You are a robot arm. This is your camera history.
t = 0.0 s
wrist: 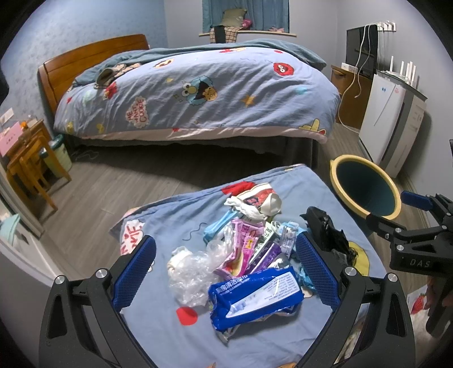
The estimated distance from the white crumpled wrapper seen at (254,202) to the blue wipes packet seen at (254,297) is 19cm.
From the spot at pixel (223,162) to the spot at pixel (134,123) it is 49cm.
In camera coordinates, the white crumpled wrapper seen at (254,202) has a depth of 35cm.
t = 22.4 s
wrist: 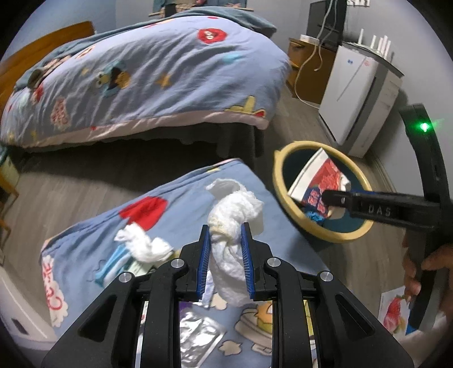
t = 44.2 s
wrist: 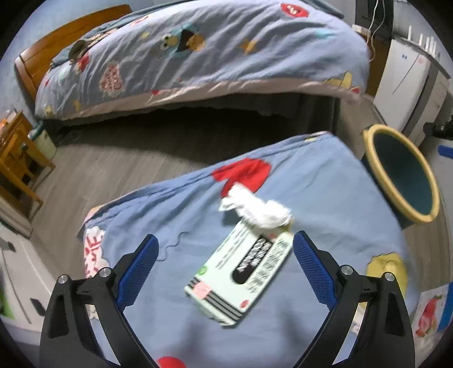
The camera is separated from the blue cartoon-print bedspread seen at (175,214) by 23cm.
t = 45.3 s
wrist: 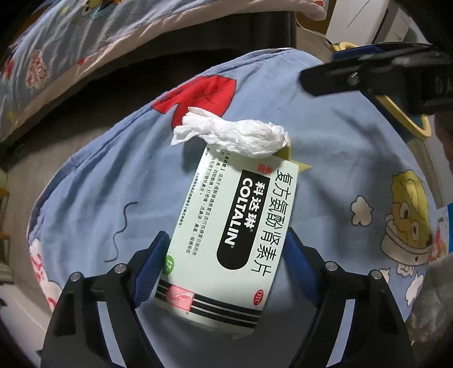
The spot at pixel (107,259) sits 11cm from the camera.
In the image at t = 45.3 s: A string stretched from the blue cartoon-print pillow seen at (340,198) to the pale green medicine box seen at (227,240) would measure 11cm.
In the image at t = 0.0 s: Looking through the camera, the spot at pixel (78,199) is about 75cm away.
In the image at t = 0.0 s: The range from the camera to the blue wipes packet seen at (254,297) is 21cm.
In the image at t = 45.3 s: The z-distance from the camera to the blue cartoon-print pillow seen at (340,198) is 13cm.
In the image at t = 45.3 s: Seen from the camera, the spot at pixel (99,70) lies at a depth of 30cm.
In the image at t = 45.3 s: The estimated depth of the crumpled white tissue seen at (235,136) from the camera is 10cm.
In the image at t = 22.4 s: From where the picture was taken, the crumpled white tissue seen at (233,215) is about 12cm away.
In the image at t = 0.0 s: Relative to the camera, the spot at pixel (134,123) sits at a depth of 72cm.
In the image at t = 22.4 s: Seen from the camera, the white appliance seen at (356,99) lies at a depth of 57cm.
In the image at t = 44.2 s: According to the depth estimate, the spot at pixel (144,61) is 41cm from the camera.
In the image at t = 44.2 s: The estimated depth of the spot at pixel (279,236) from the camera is 19cm.
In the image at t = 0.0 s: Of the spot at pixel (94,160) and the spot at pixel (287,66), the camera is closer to the spot at pixel (287,66).
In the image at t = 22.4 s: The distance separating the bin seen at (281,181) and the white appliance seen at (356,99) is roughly 71cm.
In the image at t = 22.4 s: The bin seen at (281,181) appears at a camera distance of 31cm.
